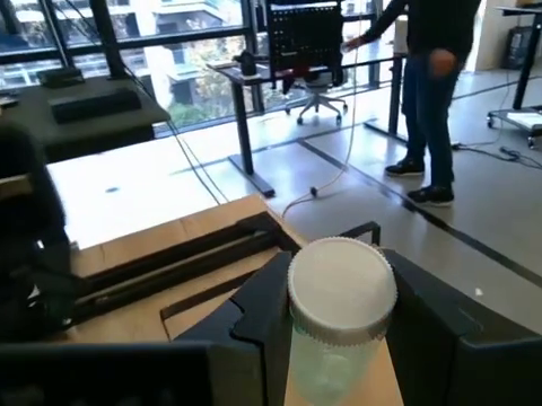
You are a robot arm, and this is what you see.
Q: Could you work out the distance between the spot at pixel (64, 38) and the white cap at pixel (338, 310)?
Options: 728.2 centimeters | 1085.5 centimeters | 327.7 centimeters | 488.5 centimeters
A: 327.7 centimeters
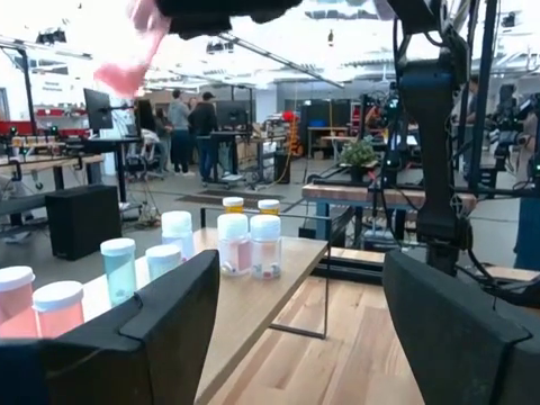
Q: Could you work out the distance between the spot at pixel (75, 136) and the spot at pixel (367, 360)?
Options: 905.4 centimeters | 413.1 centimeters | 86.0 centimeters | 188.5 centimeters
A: 413.1 centimeters
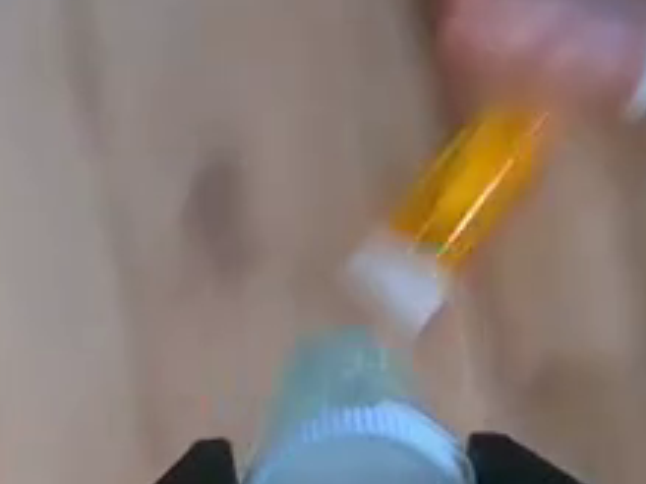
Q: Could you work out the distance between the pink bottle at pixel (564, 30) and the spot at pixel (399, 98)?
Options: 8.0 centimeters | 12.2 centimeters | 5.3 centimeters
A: 5.3 centimeters
